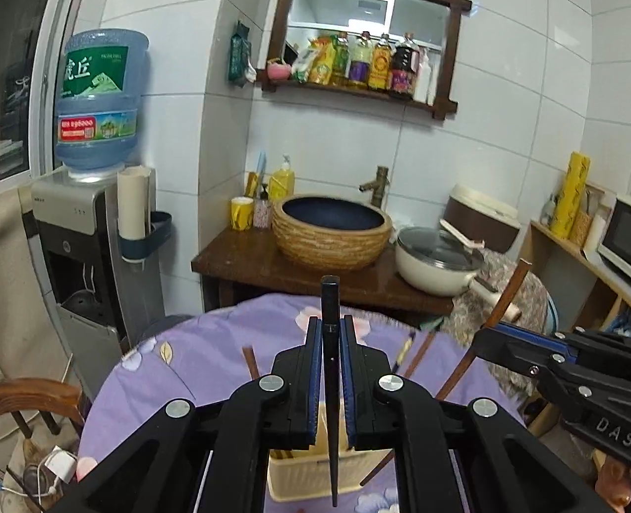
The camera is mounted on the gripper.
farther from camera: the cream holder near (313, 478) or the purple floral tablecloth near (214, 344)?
The purple floral tablecloth.

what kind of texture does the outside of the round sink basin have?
Rough, ridged horizontal bands

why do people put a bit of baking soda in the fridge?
To absorb odors

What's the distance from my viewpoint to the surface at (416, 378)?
Roughly 21.3 inches.

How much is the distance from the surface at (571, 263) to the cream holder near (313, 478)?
Roughly 53.4 inches.

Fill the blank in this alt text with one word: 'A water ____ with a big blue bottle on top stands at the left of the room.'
dispenser

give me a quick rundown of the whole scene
A gripper is over a cloth-covered table, holding a dark stick upright above a cream basket, with more sticks around it. Behind it are a wooden counter with a round basin and a lidded pan, plus a mirror with a shelf of bottles on a white tiled wall. A water dispenser stands on the left and a wooden shelf with a microwave is on the right.

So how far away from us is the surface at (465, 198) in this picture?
Roughly 38.1 inches.

